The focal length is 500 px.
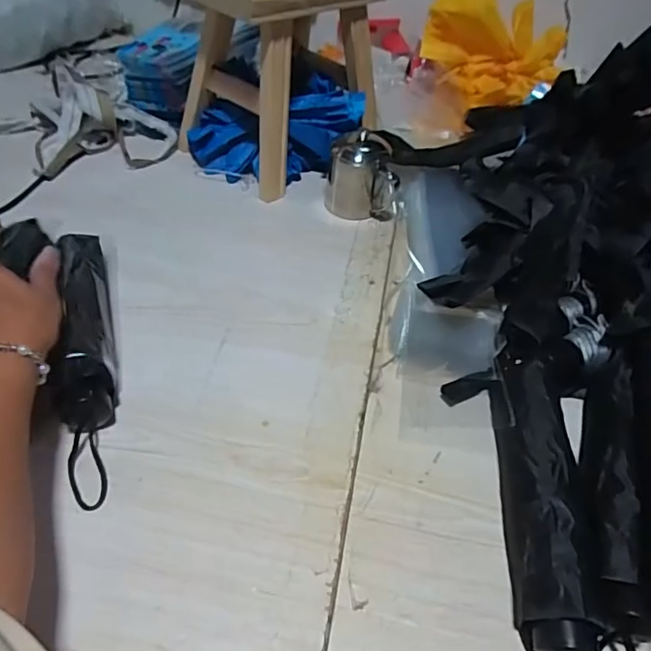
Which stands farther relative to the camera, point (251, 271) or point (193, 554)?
point (251, 271)

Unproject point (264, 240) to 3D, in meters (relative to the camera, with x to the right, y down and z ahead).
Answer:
(-0.079, -0.107, 0.649)

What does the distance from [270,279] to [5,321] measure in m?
0.290

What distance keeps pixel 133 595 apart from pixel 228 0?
1.973ft

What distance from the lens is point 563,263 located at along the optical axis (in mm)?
550

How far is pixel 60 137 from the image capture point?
28.83 inches

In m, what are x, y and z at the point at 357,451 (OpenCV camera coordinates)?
(0.027, 0.112, 0.436)

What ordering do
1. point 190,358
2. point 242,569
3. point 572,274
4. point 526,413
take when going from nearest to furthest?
point 242,569 < point 526,413 < point 190,358 < point 572,274

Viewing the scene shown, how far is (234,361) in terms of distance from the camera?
493mm

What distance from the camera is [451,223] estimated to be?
2.204 feet

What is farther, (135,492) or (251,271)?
(251,271)

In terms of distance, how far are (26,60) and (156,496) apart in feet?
2.987

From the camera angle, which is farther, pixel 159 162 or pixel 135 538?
pixel 159 162

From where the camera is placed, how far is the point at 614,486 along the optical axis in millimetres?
394

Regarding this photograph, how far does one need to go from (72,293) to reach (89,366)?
0.105 meters

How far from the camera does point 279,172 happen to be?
0.703 metres

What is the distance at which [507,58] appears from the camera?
2.984 feet

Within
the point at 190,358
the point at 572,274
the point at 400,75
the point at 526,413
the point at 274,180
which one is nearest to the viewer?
the point at 526,413

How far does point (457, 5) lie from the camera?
2.863 ft

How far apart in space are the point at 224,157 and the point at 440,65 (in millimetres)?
449

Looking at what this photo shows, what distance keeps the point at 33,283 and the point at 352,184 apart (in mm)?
421

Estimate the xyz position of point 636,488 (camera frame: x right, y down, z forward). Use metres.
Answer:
(0.235, 0.125, 0.382)

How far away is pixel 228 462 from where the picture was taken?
410 mm
